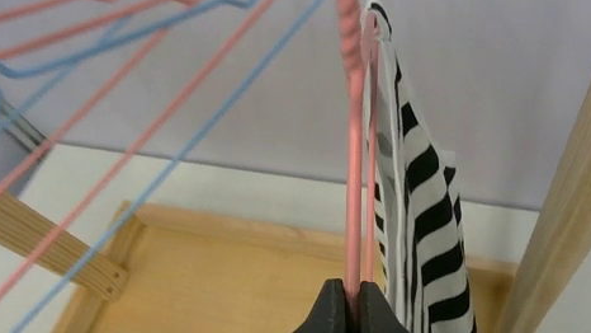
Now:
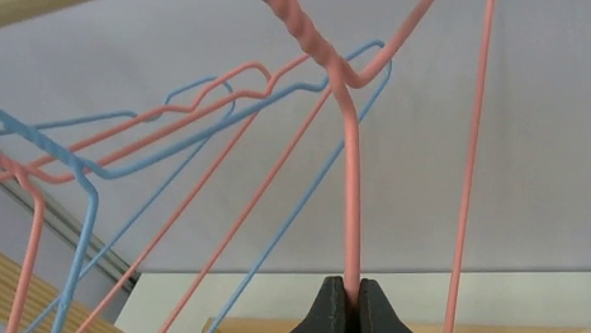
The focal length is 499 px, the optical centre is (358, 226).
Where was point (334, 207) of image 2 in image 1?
[261, 110]
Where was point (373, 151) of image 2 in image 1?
[304, 62]
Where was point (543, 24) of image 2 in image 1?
out of view
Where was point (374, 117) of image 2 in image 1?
[308, 28]
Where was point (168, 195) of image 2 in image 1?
[86, 69]
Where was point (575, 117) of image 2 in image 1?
[498, 64]
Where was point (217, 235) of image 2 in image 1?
[139, 118]
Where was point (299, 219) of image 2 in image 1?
[225, 115]
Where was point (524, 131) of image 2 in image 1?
[450, 68]
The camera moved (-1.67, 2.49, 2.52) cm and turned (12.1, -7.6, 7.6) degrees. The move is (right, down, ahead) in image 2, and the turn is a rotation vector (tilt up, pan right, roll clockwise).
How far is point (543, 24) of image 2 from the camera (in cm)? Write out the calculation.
Same point in image 1: out of view, so can't triangulate
Depth by eye ≈ 40.3 cm
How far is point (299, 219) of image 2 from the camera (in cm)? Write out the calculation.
Same point in image 1: (225, 115)
Lens distortion: small
Without the rotation = (225, 115) rotated by (-12.1, 7.6, -7.6) degrees = (290, 237)
Shift in y = 237 − 219 = 18 px
Pixels from centre = 237 − 226 = 11 px
Depth = (focal length × move down − pixels from centre × move ahead) / shift = (499 × 2.49 − 11 × 2.52) / 18 = (1242.51 − 27.72) / 18 = 1214.79 / 18 = 67.5 cm
